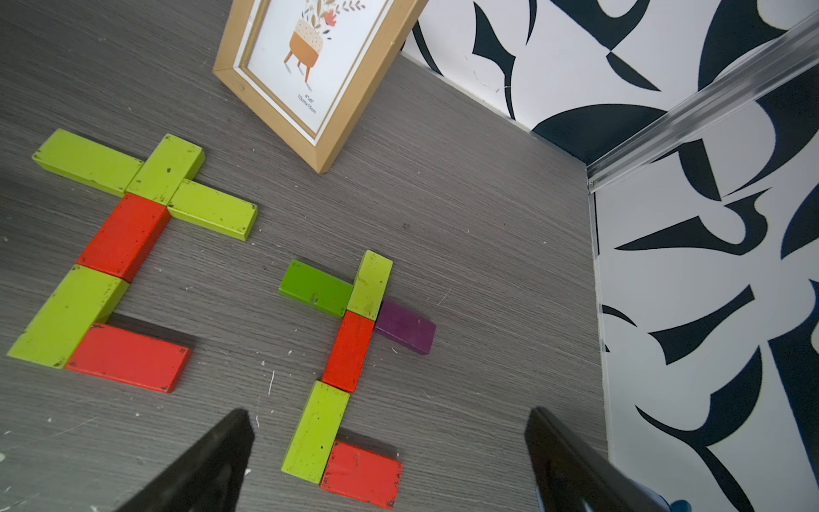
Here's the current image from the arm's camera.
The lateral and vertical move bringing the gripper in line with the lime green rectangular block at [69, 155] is 25 centimetres to the left and 6 centimetres up.
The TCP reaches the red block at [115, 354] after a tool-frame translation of 19 centimetres to the left, 5 centimetres down and 8 centimetres forward.
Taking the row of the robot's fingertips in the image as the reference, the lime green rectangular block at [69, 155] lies above it.
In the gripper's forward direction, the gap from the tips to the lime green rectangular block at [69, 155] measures 17 centimetres.
